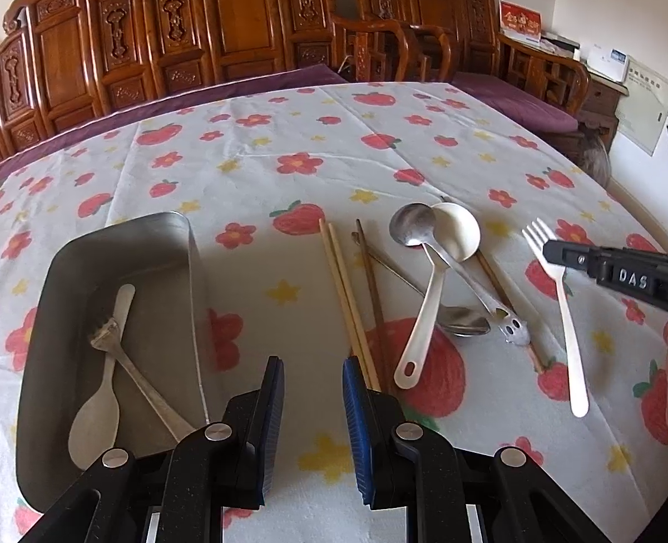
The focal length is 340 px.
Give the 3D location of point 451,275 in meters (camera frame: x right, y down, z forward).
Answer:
(0.097, 0.003, 0.270)

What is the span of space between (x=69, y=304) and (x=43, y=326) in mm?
48

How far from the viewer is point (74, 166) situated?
431 millimetres

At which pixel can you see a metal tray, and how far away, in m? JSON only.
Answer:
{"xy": [148, 248], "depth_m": 0.248}

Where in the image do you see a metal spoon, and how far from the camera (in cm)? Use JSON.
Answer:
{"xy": [95, 429], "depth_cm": 15.5}

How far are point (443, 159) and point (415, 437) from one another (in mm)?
401

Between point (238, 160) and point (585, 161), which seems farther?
point (585, 161)

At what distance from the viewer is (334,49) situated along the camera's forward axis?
109.1 centimetres

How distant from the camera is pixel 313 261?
0.28 meters

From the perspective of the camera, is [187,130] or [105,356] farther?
[187,130]

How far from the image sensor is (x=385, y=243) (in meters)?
0.29

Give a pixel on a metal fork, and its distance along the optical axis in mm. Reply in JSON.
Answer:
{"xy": [132, 365], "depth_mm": 198}

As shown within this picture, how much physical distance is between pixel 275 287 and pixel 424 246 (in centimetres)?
12.7

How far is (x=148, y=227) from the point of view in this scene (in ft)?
0.78

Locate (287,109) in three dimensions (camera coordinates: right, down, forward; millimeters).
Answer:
(-74, -272, 525)

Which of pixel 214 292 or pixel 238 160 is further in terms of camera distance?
pixel 238 160

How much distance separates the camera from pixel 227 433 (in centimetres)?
7.4

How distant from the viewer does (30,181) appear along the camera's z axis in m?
0.42

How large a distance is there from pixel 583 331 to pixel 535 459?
4.94 inches

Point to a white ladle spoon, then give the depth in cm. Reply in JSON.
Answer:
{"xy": [454, 237], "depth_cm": 28.3}

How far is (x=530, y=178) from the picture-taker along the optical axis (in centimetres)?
39.7
